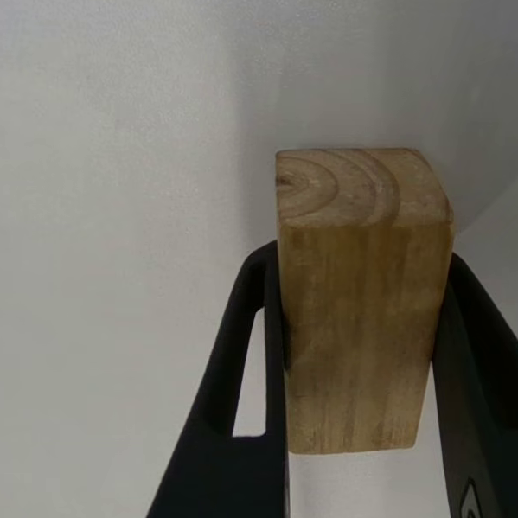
At its longest, the arched block measures roughly 0.060 m.
The arched block has a depth from the camera of 0.091 m.
To fit around the arched block, the fingers should spread 0.026 m.
